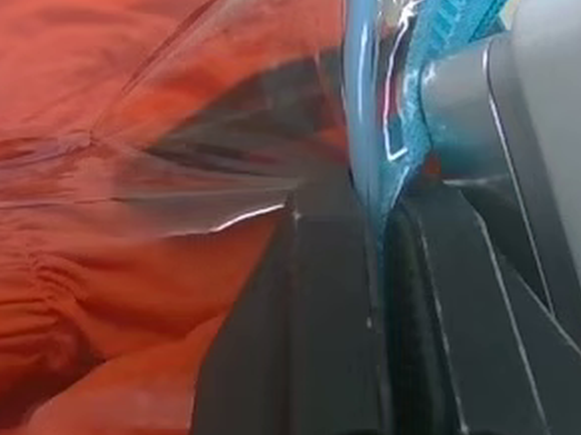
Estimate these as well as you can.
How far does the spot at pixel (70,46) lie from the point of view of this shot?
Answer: ~0.17m
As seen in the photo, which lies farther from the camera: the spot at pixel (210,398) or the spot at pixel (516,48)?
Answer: The spot at pixel (516,48)
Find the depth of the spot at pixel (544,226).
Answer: ~0.09m
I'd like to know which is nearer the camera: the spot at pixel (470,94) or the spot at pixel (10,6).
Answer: The spot at pixel (470,94)
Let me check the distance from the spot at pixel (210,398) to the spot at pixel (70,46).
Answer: ~0.12m
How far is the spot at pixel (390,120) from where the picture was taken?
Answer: ~0.09m
